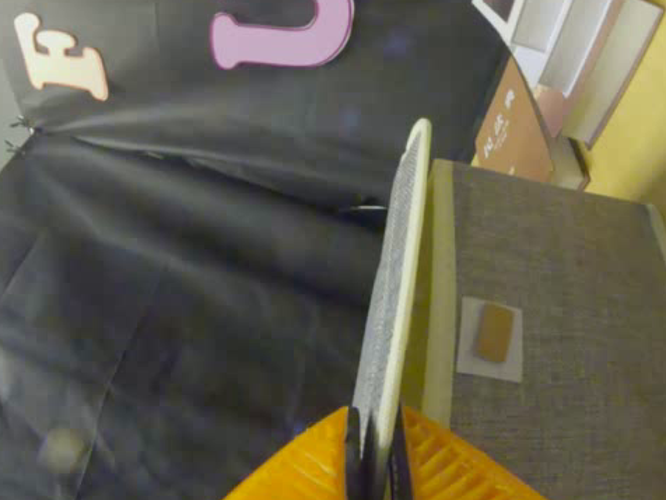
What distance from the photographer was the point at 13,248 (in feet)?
3.403

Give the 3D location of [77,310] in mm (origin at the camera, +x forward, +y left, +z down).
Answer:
(954, 601, 165)

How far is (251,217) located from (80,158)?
25.30 inches

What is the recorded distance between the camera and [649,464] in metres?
0.148

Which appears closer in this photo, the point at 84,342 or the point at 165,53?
the point at 84,342

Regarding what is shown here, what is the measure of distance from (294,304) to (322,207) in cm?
34.2

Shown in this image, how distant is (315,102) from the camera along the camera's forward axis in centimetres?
106.8

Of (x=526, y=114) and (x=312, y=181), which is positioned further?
(x=312, y=181)

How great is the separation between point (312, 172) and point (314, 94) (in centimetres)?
25.6

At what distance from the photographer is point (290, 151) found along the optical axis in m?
1.209

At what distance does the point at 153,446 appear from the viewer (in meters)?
0.782

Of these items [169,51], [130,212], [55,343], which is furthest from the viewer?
[130,212]

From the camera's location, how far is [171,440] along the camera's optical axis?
0.796 metres

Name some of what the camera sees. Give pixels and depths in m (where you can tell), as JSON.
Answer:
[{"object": "storage box lid", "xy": [399, 272]}, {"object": "grey fabric box", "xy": [571, 343], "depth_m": 0.188}, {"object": "brown card", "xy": [511, 126], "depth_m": 0.559}]

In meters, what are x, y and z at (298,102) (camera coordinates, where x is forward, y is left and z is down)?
(1.077, 0.089, -0.413)

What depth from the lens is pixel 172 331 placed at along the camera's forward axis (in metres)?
0.954

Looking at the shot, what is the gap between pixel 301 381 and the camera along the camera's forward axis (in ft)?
2.980

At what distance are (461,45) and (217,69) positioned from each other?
593mm
